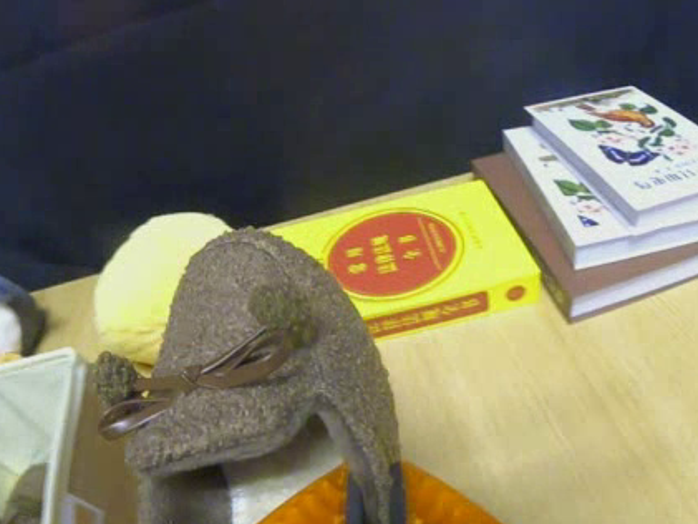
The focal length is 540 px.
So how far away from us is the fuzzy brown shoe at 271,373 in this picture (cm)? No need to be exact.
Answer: It's about 14 cm away.
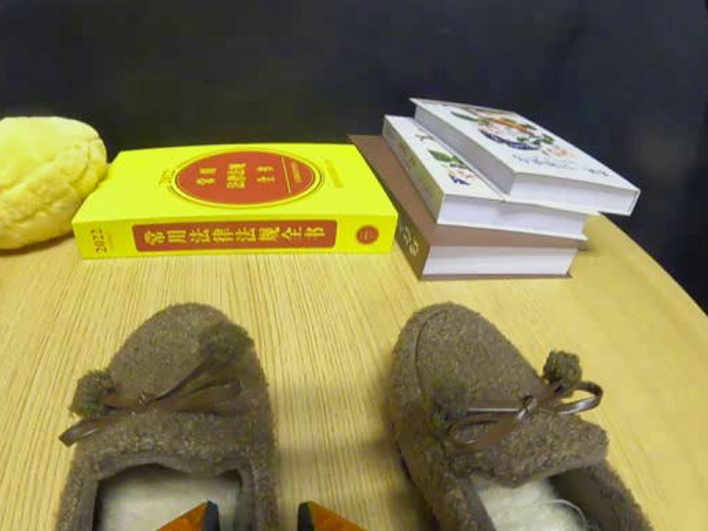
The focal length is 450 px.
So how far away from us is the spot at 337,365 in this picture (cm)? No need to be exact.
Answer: It's about 26 cm away.
